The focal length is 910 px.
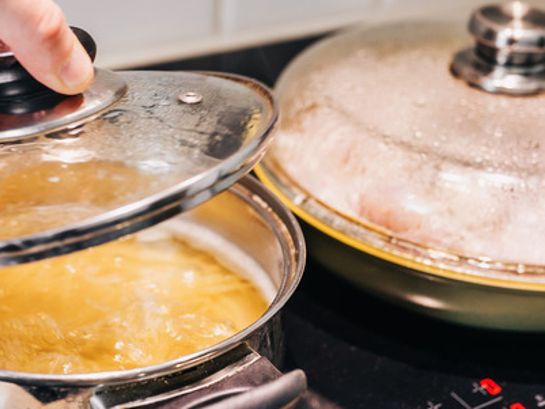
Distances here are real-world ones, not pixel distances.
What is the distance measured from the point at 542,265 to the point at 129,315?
0.28 meters

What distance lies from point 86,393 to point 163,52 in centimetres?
65

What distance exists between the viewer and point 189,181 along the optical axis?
0.42 metres

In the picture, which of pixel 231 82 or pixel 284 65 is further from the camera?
pixel 284 65

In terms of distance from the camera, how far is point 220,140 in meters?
0.47

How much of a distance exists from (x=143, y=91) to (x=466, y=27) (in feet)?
1.36

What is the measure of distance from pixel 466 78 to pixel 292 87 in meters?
0.14

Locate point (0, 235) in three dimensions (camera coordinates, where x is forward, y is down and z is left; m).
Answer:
(0.43, 0.01, 0.13)

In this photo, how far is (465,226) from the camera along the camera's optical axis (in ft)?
2.05

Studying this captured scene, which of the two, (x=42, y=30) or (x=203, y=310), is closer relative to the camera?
(x=42, y=30)

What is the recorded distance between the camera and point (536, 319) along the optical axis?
2.06 feet

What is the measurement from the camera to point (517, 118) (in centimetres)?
68

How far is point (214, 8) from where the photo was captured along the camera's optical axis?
1.04m

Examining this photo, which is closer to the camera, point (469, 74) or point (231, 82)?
point (231, 82)

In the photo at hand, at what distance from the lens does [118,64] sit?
0.98 metres

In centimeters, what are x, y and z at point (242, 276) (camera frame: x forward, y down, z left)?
(67, 5, 2)

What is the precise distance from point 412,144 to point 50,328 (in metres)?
0.28

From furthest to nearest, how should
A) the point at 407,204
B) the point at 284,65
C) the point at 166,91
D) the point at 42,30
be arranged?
the point at 284,65, the point at 407,204, the point at 166,91, the point at 42,30

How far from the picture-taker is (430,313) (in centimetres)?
65

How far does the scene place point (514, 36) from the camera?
71cm

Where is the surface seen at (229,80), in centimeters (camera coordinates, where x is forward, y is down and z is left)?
(56, -8, 3)

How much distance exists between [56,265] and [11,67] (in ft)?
0.65

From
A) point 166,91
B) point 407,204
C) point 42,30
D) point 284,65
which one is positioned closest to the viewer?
point 42,30
